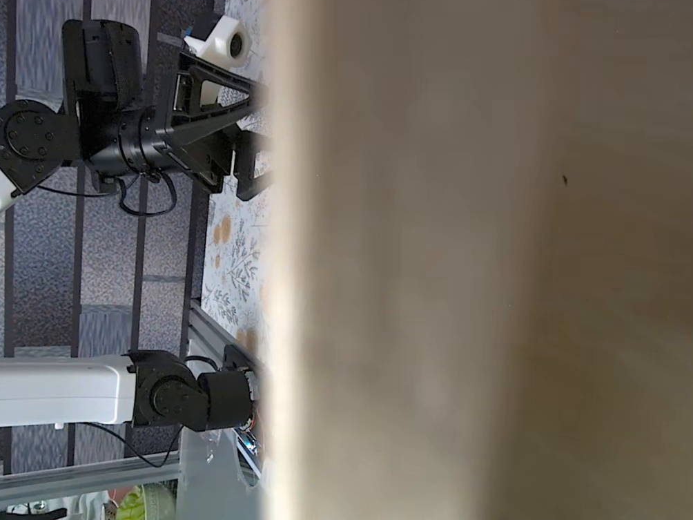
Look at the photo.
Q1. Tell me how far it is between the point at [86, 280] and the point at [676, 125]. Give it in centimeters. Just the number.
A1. 74.5

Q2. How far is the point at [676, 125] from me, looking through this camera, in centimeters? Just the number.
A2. 20.1

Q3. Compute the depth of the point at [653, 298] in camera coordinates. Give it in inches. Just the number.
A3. 8.0

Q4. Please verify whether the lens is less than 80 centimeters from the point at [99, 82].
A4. yep

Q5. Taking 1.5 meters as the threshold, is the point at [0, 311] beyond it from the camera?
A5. nope

